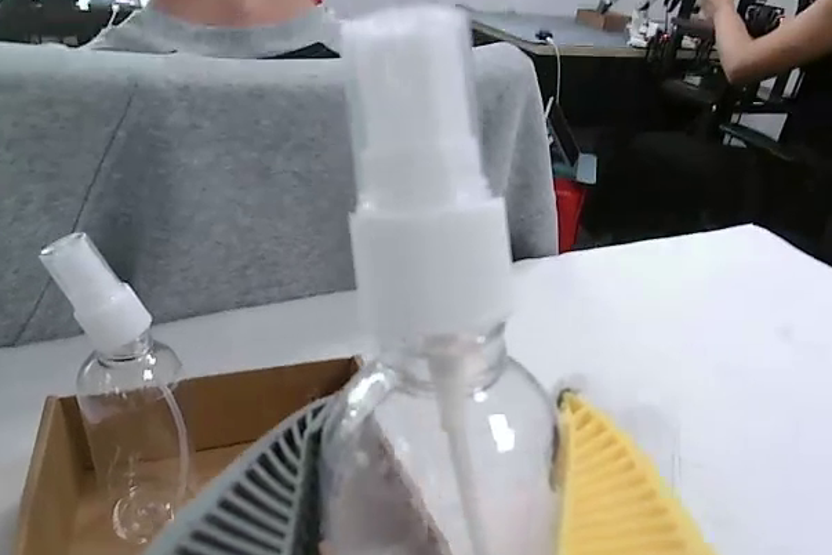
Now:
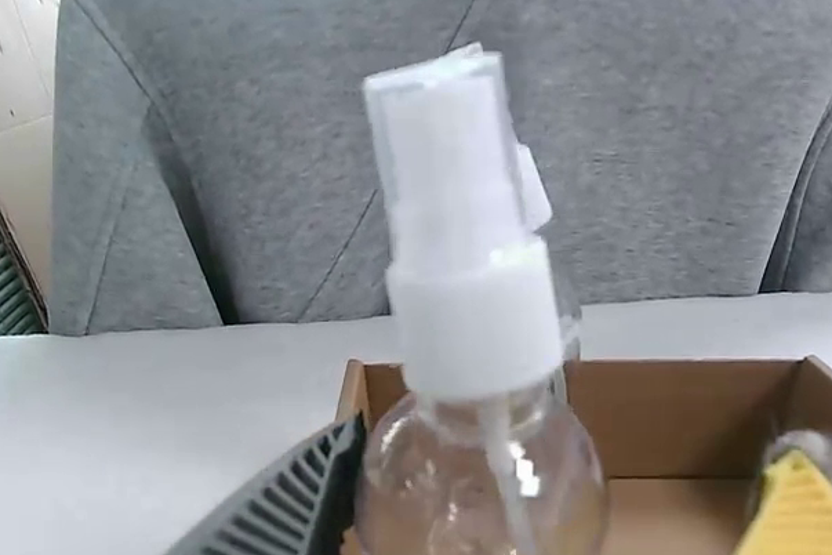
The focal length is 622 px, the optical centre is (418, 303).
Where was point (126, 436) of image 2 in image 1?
out of view
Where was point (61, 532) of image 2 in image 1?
out of view
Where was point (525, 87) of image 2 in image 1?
[180, 165]
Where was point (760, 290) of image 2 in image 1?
hidden
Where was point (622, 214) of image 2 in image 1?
[275, 245]
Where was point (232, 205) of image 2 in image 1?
out of view
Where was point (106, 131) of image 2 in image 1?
out of view
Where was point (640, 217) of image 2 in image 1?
[288, 245]
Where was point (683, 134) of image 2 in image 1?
[306, 191]
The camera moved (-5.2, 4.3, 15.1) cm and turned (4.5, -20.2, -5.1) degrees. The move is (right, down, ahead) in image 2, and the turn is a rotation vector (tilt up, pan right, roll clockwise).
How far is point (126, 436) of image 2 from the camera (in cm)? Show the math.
Same point in image 1: out of view, so can't triangulate
Depth ≈ 31.6 cm
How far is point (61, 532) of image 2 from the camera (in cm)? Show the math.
Same point in image 1: out of view, so can't triangulate
Depth ≈ 26.5 cm
